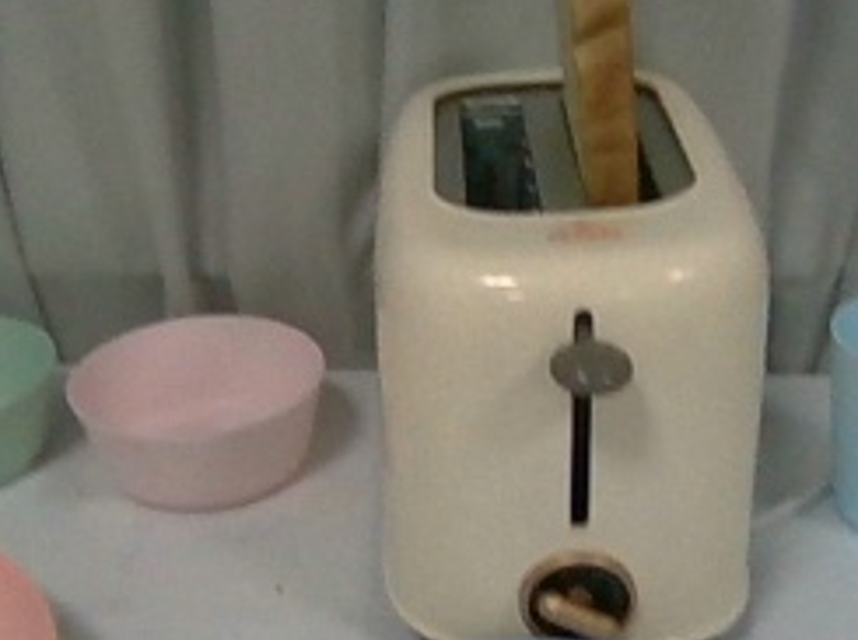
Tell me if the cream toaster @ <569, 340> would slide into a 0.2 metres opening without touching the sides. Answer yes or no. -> yes
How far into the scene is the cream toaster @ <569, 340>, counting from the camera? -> 17.3 inches
